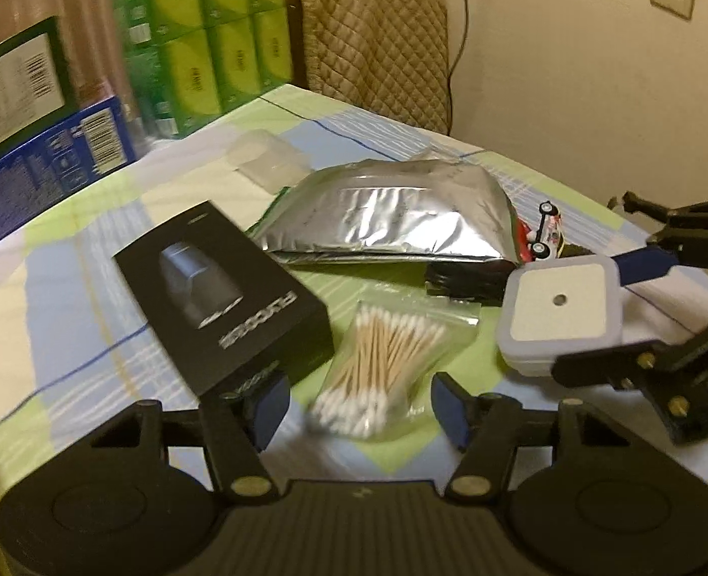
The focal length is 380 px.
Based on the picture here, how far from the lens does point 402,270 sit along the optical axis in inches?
10.07

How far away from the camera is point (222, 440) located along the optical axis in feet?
0.244

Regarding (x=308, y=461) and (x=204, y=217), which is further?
(x=204, y=217)

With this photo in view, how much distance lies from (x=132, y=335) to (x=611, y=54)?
83.0cm

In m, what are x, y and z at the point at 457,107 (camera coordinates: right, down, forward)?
(0.261, -0.459, 0.850)

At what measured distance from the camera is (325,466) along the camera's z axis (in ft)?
0.539

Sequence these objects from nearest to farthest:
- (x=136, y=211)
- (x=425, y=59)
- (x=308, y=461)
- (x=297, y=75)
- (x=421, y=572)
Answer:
(x=421, y=572)
(x=308, y=461)
(x=136, y=211)
(x=297, y=75)
(x=425, y=59)

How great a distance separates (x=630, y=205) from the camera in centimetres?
35.5

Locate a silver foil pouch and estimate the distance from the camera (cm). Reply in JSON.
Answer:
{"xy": [388, 221], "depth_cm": 22.4}

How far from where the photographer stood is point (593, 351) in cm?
13.4

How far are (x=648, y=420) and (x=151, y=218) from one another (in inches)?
16.13

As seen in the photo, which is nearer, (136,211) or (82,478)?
(82,478)

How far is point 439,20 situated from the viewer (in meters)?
0.693

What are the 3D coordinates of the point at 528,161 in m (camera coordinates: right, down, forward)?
(0.410, -0.298, 0.783)

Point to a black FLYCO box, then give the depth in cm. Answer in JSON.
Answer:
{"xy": [221, 296], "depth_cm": 18.4}

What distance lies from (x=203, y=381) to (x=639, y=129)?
0.795m

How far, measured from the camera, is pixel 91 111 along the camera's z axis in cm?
31.0

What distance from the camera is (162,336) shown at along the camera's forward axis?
167mm

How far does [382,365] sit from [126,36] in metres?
0.476
